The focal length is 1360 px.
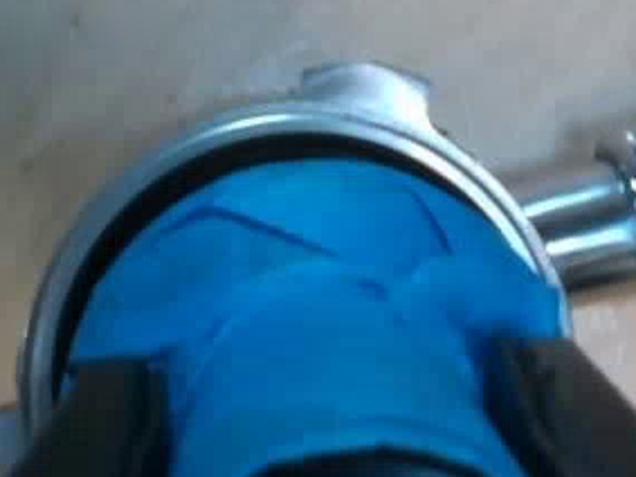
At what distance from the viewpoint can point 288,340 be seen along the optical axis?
106 mm

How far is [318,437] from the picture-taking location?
0.08 meters

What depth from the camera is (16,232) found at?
17.9 centimetres

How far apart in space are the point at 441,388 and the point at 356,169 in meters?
0.04

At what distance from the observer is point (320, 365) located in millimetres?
98

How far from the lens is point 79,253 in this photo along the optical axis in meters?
0.14

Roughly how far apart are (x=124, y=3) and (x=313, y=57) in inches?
1.05

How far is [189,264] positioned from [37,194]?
0.195 feet

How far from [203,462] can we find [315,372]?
1.1cm

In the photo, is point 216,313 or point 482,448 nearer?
point 482,448

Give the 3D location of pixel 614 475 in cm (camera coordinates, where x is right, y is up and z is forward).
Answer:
(2.0, -1.6, 9.3)

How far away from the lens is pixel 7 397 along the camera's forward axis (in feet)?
0.59

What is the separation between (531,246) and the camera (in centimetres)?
14.7

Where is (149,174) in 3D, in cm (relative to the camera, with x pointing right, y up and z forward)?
(-1.7, 0.7, 14.0)

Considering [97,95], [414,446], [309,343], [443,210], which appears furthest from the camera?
[97,95]

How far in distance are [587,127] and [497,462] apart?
11.1cm

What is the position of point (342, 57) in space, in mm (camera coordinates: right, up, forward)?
(3, 25, 186)

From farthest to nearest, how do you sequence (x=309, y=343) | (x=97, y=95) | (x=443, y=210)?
(x=97, y=95)
(x=443, y=210)
(x=309, y=343)

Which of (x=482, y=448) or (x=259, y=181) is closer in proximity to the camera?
(x=482, y=448)

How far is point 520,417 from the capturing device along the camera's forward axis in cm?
10.4

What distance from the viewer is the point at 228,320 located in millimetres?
119

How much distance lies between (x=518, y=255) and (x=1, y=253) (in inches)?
3.00

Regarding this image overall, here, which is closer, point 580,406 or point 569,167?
point 580,406
